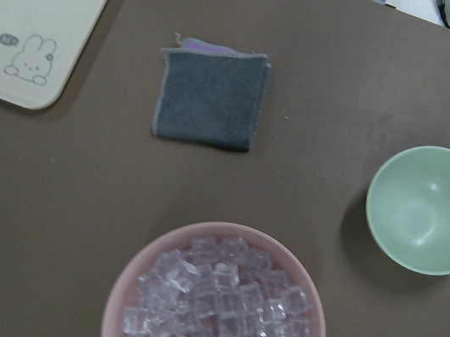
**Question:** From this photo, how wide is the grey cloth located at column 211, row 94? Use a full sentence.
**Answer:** To fit around the grey cloth located at column 211, row 94, the fingers should spread 12.3 centimetres.

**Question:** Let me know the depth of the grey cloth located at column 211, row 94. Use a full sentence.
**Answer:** The camera sees the grey cloth located at column 211, row 94 at a depth of 48.1 centimetres.

